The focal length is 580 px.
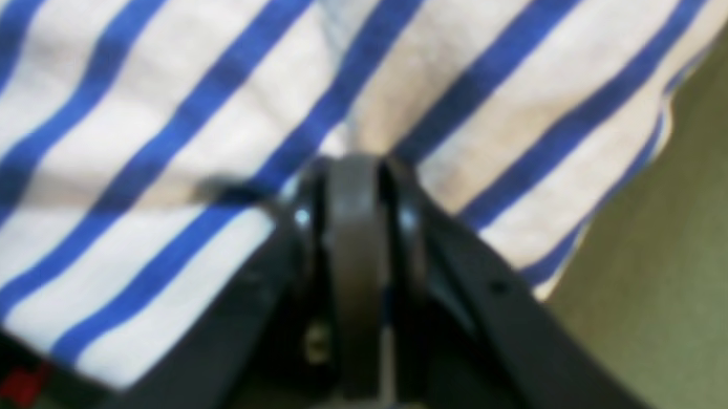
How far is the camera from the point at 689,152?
141mm

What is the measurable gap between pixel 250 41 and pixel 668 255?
0.110m

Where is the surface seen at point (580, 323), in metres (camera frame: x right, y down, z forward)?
(0.053, 0.029, 0.137)

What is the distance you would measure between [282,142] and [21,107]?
62mm

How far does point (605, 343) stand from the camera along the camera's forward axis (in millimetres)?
135

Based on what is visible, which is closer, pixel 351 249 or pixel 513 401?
pixel 513 401

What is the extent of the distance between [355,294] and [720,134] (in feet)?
0.346

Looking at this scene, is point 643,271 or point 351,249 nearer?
point 351,249

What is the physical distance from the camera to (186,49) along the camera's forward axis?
128 mm

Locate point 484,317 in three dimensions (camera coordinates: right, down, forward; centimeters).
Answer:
(1.6, 1.5, 7.5)

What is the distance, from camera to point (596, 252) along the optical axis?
5.52 inches

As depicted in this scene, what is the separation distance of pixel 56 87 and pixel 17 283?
0.150ft

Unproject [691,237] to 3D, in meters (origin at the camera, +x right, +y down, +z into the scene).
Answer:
(0.080, 0.008, 0.137)

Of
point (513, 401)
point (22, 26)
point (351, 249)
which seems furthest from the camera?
point (22, 26)

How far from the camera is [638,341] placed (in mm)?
134

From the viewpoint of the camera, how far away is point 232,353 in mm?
71

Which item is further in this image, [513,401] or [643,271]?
[643,271]

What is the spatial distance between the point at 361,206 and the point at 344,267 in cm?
1.1

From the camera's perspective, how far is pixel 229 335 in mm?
74

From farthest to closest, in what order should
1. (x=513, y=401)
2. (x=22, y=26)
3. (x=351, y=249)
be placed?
1. (x=22, y=26)
2. (x=351, y=249)
3. (x=513, y=401)

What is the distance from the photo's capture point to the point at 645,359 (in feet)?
0.437

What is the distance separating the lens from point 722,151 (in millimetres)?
139

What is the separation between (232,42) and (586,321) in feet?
0.344
